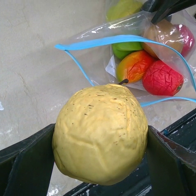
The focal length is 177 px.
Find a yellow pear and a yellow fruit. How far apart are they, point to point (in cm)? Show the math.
Yellow pear: pixel (100, 132), depth ~ 10.8 cm
Yellow fruit: pixel (100, 118), depth ~ 11.2 cm
Offset in the image plane ~ 0.8 cm
Depth offset = 11.2 - 10.8 = 0.4 cm
Total distance = sqrt(offset in the image plane**2 + depth offset**2) = sqrt(0.8**2 + 0.4**2) = 0.9 cm
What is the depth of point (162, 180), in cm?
9.8
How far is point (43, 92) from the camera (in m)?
0.308
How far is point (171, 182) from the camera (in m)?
0.084
